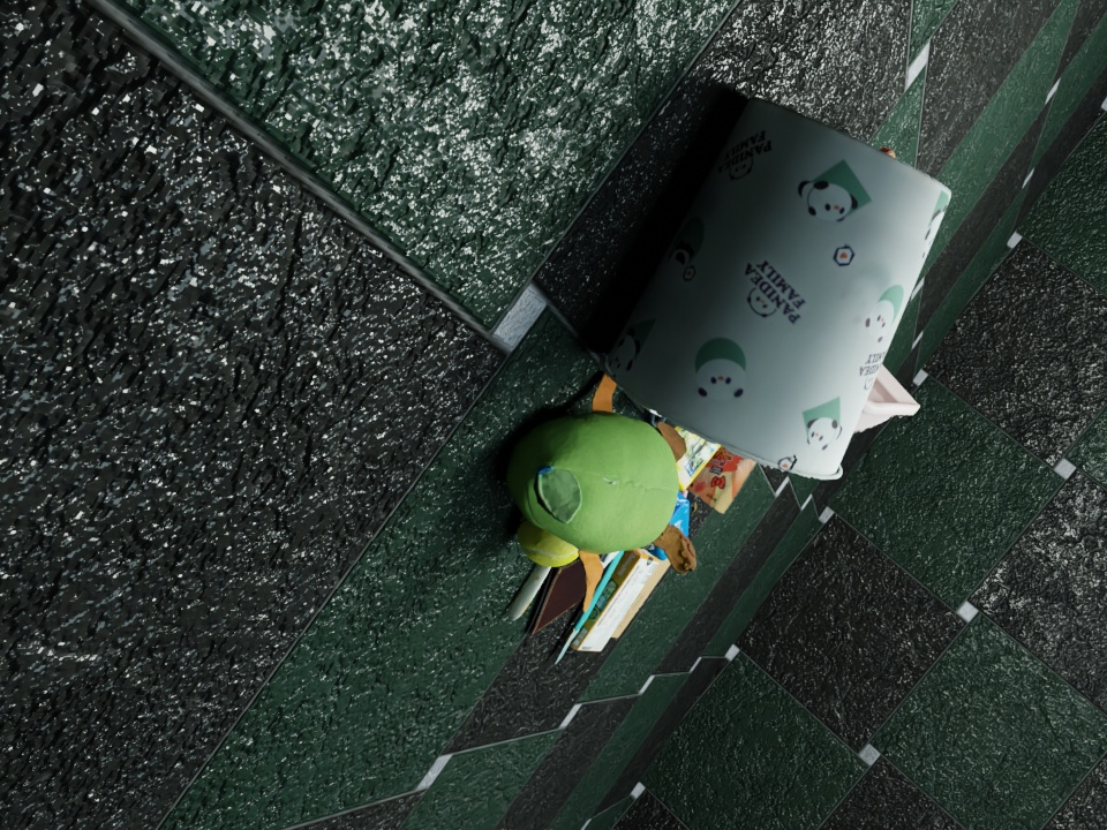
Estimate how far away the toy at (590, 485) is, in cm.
93.9
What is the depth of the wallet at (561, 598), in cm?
121.6
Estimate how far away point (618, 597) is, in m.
1.408
